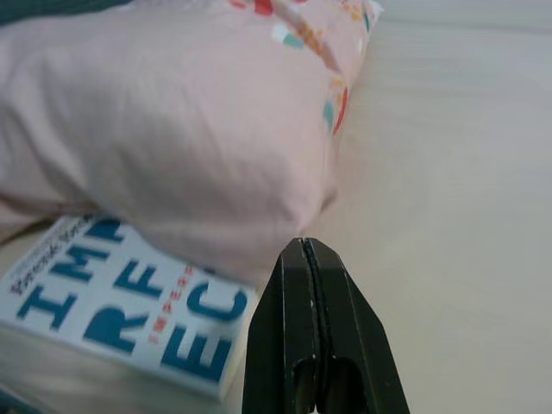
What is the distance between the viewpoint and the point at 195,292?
0.792ft

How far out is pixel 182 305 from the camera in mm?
237

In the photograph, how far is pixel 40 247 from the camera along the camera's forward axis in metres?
0.289

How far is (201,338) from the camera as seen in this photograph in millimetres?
222

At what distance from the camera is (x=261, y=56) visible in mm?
292

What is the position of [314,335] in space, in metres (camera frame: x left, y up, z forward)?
(-0.008, -0.027, 0.069)

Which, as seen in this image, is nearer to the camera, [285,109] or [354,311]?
[354,311]

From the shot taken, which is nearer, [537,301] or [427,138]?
[537,301]

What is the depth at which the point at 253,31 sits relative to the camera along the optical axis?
1.065ft

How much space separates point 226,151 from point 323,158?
65mm

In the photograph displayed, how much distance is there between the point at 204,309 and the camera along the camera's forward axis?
23.3cm

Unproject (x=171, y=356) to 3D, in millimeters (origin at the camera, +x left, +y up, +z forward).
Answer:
(65, -97, 217)

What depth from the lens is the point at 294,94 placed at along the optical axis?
0.265 m

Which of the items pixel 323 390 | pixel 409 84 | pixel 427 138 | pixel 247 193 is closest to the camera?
pixel 323 390

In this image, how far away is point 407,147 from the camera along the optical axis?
14.99 inches

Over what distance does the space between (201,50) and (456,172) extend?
0.271 metres

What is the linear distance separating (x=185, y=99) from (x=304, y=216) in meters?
0.108

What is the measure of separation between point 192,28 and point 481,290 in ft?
1.028

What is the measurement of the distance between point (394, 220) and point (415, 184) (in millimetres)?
59

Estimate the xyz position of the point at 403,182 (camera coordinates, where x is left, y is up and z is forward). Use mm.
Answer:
(-125, 19, 337)

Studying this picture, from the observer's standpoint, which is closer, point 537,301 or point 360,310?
point 360,310

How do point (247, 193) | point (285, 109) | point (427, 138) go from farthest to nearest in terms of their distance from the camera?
point (427, 138), point (285, 109), point (247, 193)

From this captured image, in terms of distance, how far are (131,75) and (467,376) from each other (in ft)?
0.945
